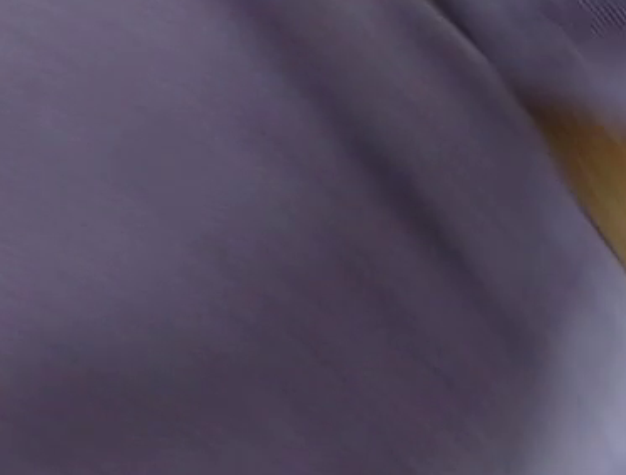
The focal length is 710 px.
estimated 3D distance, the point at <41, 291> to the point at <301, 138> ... 0.037 metres
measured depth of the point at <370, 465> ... 0.100 metres
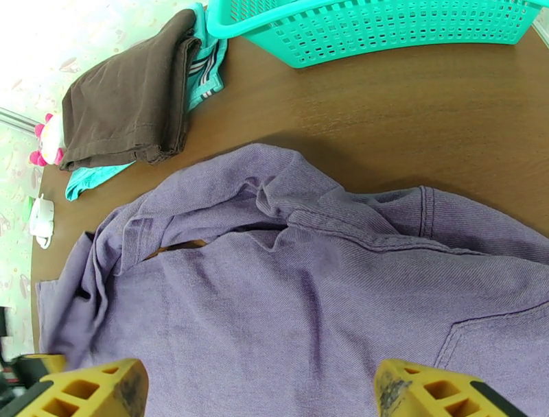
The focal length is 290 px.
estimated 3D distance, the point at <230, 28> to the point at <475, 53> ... 0.238 metres
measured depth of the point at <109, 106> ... 0.332 metres
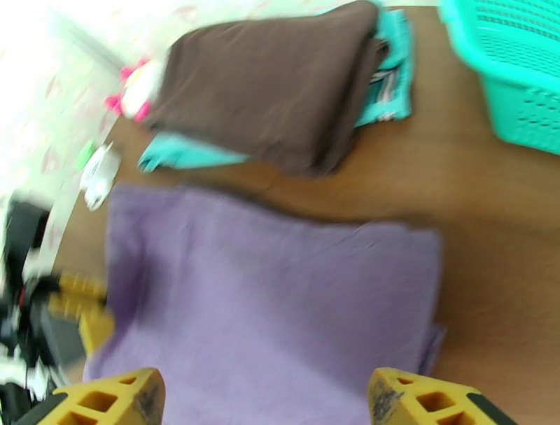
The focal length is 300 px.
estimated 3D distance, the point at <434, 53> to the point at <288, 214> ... 0.254 metres
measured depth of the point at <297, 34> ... 0.238 metres
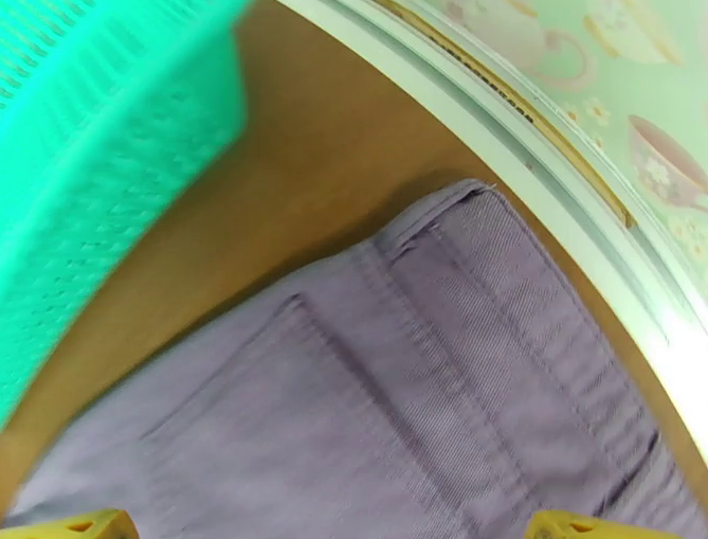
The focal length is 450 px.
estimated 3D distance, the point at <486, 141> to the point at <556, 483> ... 0.168 metres
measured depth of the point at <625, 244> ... 0.205 metres
